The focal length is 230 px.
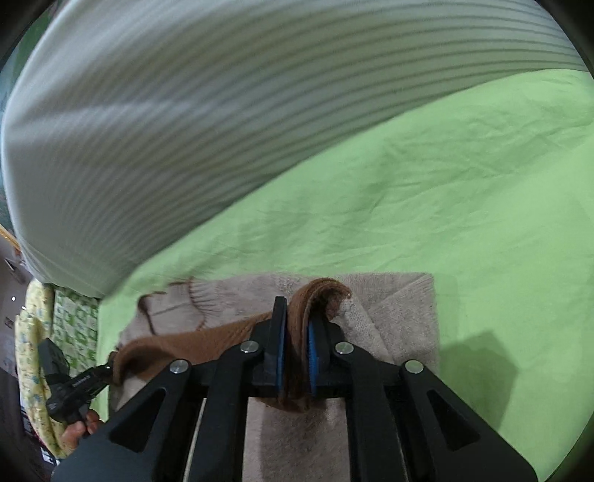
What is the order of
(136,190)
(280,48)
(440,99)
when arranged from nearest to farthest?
(280,48), (440,99), (136,190)

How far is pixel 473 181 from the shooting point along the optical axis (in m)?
0.106

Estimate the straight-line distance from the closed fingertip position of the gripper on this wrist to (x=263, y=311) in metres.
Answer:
0.042

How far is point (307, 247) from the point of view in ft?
0.525

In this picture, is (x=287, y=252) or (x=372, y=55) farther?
(x=287, y=252)

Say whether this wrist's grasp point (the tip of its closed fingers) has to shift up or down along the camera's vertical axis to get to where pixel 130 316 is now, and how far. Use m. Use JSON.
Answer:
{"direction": "down", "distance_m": 0.081}

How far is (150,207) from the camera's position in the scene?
188 mm

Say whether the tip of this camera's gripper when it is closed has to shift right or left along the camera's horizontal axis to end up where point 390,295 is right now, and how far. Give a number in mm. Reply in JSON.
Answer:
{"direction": "right", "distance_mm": 48}

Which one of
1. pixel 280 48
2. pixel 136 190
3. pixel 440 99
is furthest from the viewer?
pixel 136 190

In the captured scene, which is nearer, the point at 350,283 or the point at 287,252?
the point at 350,283

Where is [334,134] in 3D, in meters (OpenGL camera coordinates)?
(0.026, 0.077, -0.149)

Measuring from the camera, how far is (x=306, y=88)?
0.396 feet

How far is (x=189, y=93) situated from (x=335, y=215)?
129mm

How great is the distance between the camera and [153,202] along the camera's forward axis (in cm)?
18.4

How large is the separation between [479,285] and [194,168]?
20.6 centimetres

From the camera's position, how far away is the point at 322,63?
0.108 metres

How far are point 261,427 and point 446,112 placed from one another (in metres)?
0.259

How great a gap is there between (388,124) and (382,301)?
0.389 ft

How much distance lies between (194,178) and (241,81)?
0.293 ft

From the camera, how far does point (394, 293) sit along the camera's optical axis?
11.3 centimetres

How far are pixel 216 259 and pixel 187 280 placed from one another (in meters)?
0.048

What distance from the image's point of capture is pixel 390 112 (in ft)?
0.441

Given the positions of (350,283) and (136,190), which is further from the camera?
(136,190)

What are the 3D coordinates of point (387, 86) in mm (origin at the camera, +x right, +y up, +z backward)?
(59, 103, -118)

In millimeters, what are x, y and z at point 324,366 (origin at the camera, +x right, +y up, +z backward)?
(9, -43, -71)

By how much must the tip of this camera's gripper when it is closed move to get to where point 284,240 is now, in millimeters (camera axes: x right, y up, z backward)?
(-12, 38, -40)

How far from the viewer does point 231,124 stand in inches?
5.39
